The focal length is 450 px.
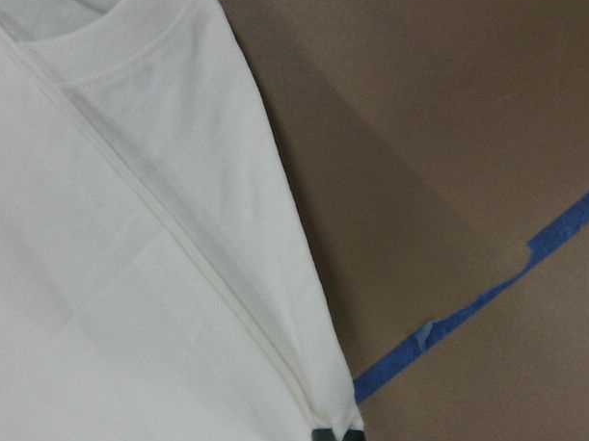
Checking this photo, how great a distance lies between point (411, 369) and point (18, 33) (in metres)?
0.228

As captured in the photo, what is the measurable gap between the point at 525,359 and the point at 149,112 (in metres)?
0.195

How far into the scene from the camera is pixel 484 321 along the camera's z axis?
19.1 cm

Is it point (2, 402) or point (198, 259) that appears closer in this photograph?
point (198, 259)

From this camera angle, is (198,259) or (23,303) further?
(23,303)

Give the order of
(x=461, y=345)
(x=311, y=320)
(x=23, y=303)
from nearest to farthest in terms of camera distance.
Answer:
(x=311, y=320) < (x=461, y=345) < (x=23, y=303)

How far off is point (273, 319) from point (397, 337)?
5.6 centimetres

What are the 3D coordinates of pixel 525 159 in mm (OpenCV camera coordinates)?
(94, -25, 179)

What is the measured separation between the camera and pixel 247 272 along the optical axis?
7.63 inches

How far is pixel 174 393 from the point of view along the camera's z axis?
209 millimetres

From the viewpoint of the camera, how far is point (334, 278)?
0.195m

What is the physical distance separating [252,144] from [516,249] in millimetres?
119

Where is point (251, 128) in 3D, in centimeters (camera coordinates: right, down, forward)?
(-1.8, -3.9, 18.8)

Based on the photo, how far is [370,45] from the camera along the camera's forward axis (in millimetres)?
179

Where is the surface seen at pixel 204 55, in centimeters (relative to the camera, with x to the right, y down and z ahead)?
(-3.7, -6.9, 18.4)

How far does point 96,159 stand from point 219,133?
59 mm

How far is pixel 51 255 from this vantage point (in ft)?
0.713

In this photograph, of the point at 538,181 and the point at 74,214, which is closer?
the point at 538,181

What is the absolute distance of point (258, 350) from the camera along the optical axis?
0.603ft

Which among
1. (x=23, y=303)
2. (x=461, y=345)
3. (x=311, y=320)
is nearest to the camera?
(x=311, y=320)

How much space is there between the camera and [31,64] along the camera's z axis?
19.8 cm

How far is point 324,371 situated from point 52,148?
0.512 ft

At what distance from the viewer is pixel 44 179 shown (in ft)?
0.685
